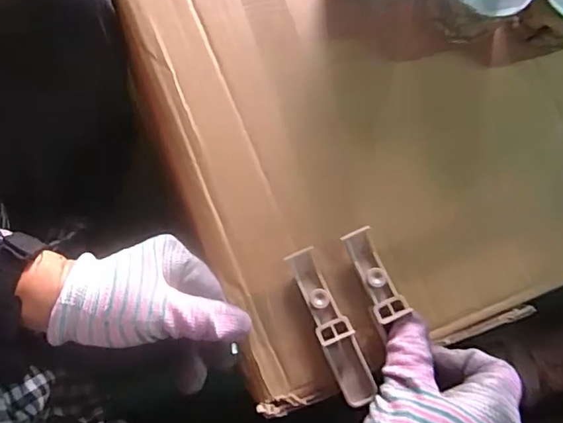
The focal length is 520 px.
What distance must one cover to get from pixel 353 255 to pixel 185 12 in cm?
19.7

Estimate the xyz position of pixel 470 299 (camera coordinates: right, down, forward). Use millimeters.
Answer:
(120, 56, 359)

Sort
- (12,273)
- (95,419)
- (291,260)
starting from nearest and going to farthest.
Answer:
(12,273) → (291,260) → (95,419)

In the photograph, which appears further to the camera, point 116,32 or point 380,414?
point 116,32

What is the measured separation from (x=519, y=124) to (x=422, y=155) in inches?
2.87

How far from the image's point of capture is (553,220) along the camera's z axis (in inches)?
14.88

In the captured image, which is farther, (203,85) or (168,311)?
(203,85)

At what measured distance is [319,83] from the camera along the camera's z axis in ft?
1.19

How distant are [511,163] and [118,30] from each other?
285 mm

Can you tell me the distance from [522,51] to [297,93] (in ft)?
0.52

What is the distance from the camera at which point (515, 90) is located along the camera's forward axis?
38.5 centimetres

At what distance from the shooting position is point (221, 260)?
332 mm

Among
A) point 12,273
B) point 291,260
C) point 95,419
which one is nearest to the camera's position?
point 12,273

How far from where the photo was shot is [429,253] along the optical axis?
357 mm

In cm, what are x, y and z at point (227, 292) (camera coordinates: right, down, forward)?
(-3.5, 5.2, 33.0)

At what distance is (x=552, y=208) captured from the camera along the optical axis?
380mm

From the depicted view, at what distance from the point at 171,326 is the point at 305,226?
0.11 metres

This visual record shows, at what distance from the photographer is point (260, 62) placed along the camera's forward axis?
35.5 centimetres

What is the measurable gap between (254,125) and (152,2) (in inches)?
4.34

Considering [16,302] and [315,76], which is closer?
[16,302]

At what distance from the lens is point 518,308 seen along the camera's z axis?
366 mm

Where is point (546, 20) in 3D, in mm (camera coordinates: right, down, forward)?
(171, -126, 363)

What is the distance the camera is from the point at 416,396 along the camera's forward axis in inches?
11.56
